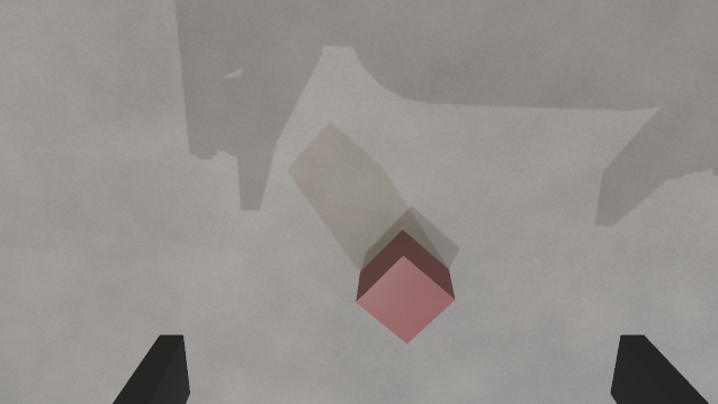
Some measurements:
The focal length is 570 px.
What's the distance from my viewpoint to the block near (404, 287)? 172 mm
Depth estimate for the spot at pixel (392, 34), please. 170 mm
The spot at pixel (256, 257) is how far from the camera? 195 mm
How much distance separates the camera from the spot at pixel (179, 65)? 176 mm
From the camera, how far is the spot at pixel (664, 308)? 192 mm
